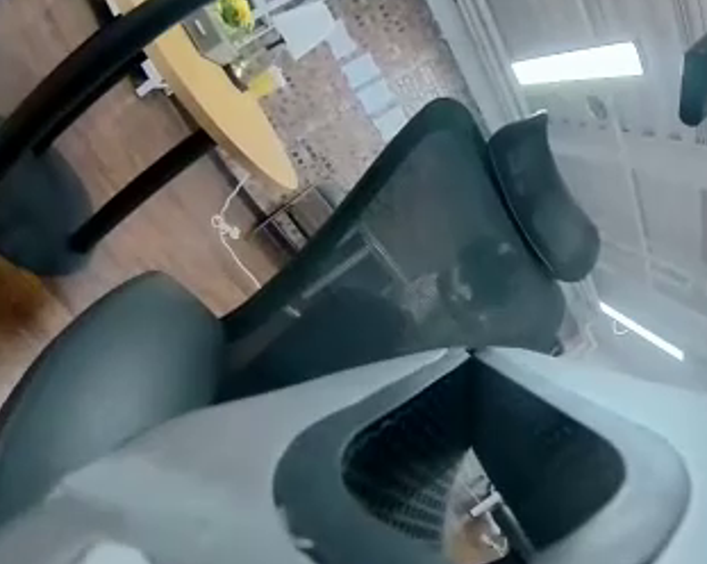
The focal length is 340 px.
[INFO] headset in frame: nope
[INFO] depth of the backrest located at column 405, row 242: 1.3 ft
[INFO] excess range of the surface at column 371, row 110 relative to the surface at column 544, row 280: 6.2 ft
